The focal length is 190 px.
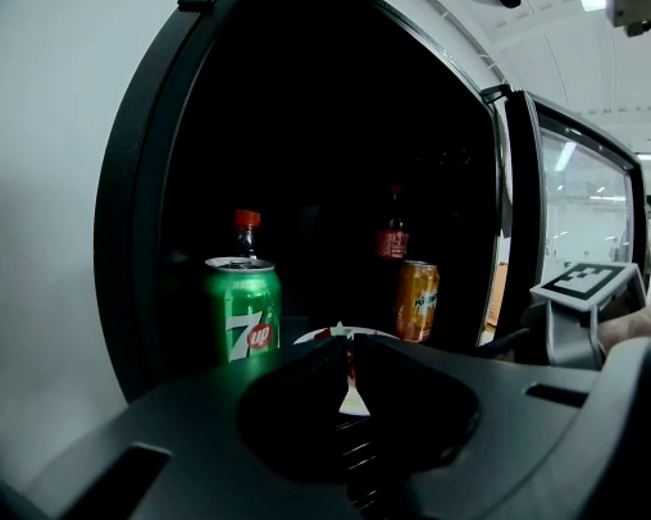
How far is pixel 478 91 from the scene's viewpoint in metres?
0.15

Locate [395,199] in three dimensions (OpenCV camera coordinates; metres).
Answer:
(0.118, -0.102, 0.302)

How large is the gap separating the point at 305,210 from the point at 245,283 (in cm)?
24.8

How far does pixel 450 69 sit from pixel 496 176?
15.1cm

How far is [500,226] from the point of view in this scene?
20.7 cm

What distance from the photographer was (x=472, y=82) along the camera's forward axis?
142 mm

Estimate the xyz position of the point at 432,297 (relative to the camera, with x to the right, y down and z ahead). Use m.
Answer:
(0.147, 0.056, 0.245)

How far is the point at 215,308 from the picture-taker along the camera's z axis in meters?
0.13

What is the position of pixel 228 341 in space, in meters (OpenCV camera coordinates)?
(-0.070, 0.059, 0.131)

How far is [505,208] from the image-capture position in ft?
0.67

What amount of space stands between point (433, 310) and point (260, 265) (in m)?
0.24

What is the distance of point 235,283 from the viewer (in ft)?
0.42

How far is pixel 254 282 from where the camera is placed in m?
0.14

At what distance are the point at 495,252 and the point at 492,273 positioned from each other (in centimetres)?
2.9

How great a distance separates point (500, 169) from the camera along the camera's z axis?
0.624 feet

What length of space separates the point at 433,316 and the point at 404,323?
0.06 meters

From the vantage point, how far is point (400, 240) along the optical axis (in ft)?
0.96
